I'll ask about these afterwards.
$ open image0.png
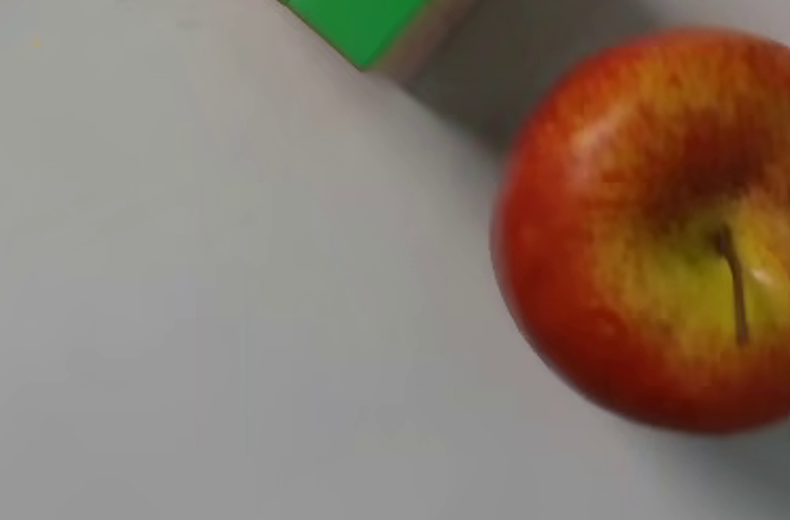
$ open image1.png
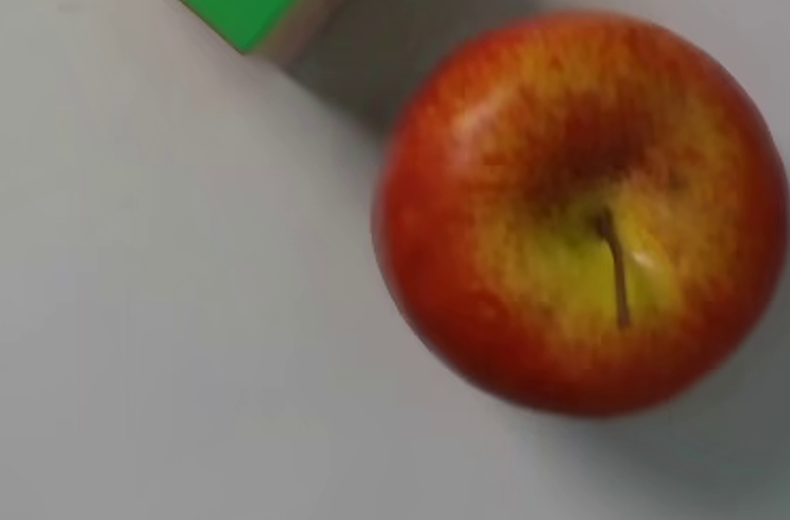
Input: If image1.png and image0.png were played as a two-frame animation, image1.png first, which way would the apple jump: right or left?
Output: right
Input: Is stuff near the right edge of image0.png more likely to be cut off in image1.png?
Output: no
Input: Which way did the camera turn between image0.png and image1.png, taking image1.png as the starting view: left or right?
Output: left
